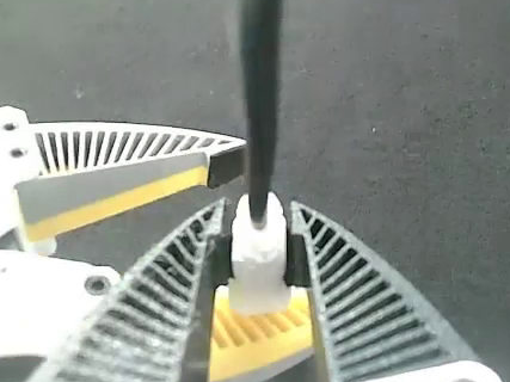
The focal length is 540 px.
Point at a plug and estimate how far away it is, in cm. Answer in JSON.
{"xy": [258, 265], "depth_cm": 11.9}
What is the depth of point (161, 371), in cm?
8.2
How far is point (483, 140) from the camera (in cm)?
25.7
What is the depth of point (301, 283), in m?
0.12
